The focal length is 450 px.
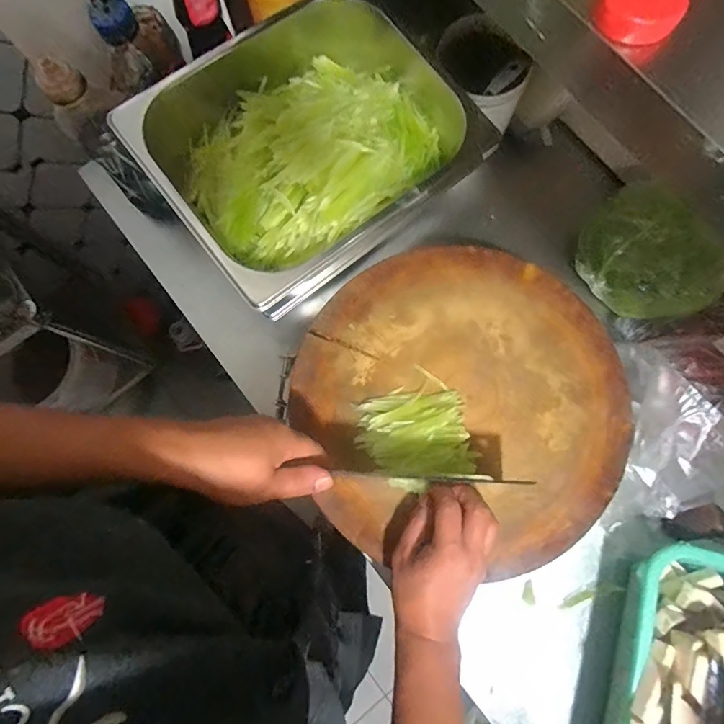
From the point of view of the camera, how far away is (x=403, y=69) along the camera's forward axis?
541mm

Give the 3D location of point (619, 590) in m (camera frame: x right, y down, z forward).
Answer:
(0.302, 0.268, 0.526)

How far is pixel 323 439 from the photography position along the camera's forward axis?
0.50m

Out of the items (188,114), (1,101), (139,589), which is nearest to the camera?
(139,589)

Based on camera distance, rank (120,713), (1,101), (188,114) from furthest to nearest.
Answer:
(1,101), (188,114), (120,713)

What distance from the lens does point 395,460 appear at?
48.0cm

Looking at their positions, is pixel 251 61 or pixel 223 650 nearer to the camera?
pixel 223 650

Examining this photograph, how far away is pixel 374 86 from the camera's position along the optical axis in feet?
1.71

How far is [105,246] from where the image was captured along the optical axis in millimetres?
1019

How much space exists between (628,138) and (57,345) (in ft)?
3.69

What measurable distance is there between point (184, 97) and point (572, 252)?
499mm

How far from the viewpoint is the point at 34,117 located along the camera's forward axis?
71.2cm

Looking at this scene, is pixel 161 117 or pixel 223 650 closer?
pixel 223 650

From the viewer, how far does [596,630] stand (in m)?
0.53

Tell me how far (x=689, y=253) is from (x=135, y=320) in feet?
3.97

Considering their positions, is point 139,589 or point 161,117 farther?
point 161,117

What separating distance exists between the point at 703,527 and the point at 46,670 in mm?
618

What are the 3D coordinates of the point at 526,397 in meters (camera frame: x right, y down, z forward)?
(0.185, 0.040, 0.504)

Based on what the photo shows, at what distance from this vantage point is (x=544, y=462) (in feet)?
1.60

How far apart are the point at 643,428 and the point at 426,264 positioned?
11.84 inches

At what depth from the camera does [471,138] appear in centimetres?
47.9

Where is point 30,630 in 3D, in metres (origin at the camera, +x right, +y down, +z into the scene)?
(-0.122, 0.099, 0.165)

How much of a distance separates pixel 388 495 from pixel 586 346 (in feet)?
0.93
